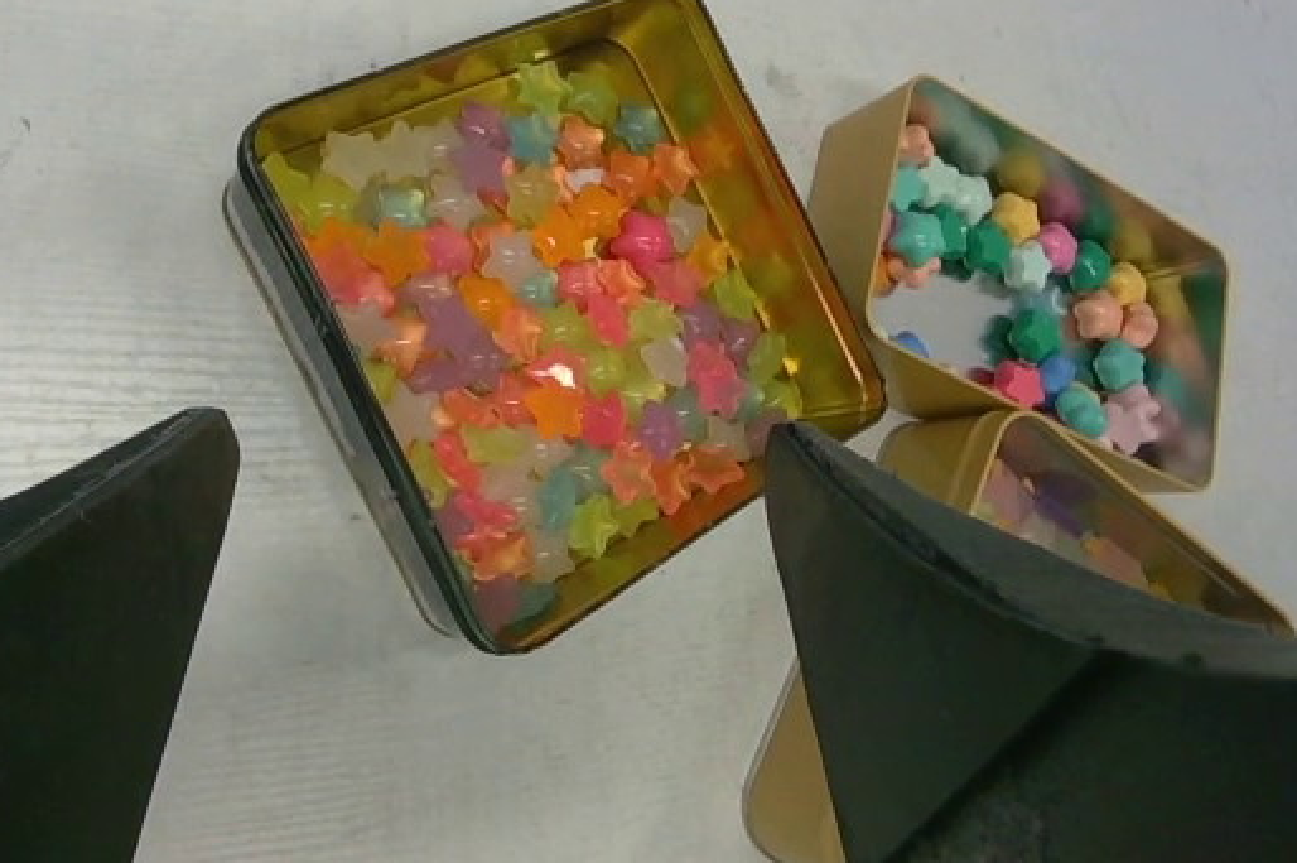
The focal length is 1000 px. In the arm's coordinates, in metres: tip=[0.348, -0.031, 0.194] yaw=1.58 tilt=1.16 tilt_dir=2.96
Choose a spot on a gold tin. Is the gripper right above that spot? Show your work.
Gold tin: at (1182, 266)
Where the gripper would land: (294, 506)
Error right in the picture ≈ 0.390 m
Error up in the picture ≈ 0.118 m
Picture right, in the arm's axes = (cos(yaw), sin(yaw)) = (cos(1.58), sin(1.58)) = (-0.009, 1.000)
Picture up, in the arm's axes = (-sin(yaw), cos(yaw)) = (-1.000, -0.009)
Move = error right · picture right + error up · picture up = 0.390 · (-0.009, 1.000) + 0.118 · (-1.000, -0.009) = (-0.122, 0.389) m
Target = tip + move = (0.348, -0.031) + (-0.122, 0.389) = (0.226, 0.358) m
Distance to move = √((-0.122)² + 0.389²) = 0.408 m
Lined up (within 0.02 m)? 0.408 ≥ 0.02, so no
